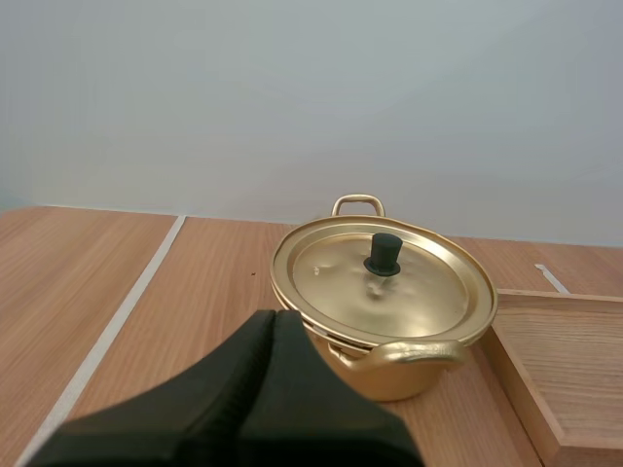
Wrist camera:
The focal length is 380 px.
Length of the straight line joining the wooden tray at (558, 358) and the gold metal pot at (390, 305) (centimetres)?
Approximately 17 cm.
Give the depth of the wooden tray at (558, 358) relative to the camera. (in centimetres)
I'd estimate 31 cm.
